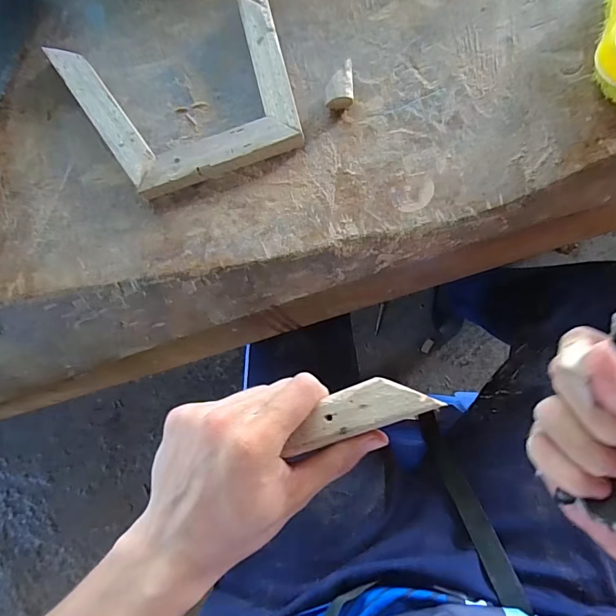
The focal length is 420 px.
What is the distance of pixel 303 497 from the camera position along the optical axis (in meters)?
0.236

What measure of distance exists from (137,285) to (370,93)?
253 millimetres

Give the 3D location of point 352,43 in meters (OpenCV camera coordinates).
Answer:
(0.039, -0.229, 0.369)

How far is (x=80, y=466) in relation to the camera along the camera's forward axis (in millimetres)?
1116

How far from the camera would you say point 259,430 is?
0.222 m

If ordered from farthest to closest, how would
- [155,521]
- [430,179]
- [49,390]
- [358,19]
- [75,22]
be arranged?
[49,390] > [75,22] > [358,19] > [430,179] > [155,521]

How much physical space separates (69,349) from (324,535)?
0.301m

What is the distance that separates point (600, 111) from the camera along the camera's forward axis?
327mm

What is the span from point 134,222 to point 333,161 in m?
0.175

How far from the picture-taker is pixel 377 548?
1.299ft

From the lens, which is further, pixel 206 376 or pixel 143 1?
pixel 206 376

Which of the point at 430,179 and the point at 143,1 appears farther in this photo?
the point at 143,1

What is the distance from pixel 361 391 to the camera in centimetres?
22.9

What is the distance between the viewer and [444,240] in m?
0.344

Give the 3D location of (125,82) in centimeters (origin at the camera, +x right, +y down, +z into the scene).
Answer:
(-16.3, -20.3, 39.7)

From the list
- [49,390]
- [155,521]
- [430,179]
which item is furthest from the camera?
[49,390]

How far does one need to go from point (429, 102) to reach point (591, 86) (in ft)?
0.416

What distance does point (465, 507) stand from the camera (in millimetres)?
425

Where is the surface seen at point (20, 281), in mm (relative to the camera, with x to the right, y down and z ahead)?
(-242, -23, 375)

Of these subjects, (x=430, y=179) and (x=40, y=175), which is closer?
(x=430, y=179)

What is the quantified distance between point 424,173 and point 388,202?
3.7cm

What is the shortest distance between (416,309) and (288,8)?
2.412ft

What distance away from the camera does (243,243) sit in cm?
35.3
